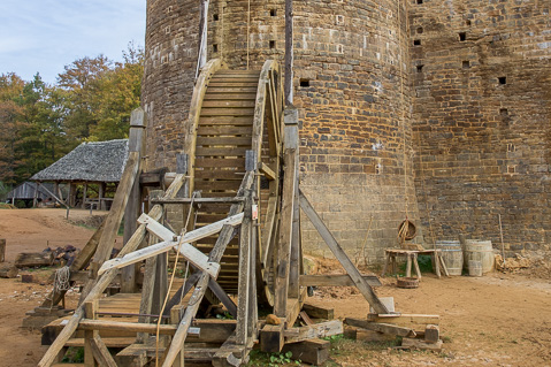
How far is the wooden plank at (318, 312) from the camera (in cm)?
679.3
